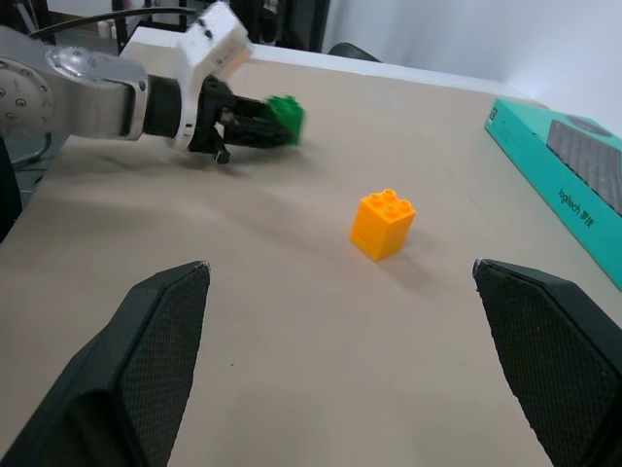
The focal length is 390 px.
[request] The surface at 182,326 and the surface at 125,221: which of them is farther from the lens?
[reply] The surface at 125,221
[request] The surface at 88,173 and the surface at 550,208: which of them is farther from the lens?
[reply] The surface at 550,208
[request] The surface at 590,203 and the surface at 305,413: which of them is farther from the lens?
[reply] The surface at 590,203
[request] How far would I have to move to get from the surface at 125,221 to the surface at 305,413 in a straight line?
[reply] 17.8 cm
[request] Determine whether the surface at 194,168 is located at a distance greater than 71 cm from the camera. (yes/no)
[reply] No
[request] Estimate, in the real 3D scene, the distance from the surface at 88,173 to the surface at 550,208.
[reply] 44.5 cm
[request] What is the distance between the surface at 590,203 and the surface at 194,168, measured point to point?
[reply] 36.5 cm
